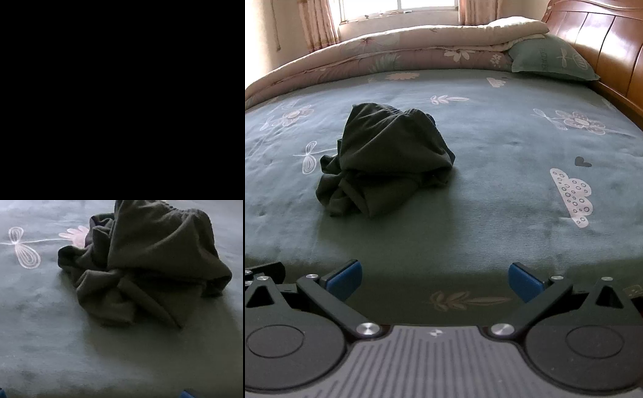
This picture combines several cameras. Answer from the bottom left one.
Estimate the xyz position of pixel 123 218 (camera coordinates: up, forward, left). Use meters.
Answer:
(0.097, 0.311, -0.003)

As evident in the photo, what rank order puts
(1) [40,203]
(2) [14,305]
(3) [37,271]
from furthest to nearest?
(1) [40,203], (3) [37,271], (2) [14,305]

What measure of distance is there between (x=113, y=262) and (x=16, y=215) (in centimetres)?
29.7

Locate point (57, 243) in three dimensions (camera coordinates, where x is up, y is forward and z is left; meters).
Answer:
(0.092, 0.421, 0.102)

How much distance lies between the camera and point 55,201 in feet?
1.848

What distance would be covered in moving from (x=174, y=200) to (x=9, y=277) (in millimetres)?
478

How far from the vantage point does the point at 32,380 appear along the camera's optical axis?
0.237 m

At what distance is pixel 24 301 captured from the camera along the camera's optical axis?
313mm

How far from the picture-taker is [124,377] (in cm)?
25.3

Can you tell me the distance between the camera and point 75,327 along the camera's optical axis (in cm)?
29.2

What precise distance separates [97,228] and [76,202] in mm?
258

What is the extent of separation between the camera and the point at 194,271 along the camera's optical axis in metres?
0.305

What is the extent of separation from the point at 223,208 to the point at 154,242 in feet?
1.576

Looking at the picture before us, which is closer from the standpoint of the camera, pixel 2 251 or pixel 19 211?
pixel 2 251

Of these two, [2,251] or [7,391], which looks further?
[2,251]

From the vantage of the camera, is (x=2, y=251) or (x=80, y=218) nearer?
(x=2, y=251)

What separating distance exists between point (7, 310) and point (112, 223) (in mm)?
191

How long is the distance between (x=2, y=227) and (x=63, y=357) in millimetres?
316

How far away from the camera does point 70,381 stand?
242 mm

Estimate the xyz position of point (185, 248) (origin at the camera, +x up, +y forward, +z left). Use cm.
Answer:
(5.9, 29.6, -7.4)

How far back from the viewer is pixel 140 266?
29.6cm

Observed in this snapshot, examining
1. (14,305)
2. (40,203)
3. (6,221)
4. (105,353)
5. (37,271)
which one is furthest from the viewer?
(40,203)

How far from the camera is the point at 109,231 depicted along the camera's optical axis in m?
0.356
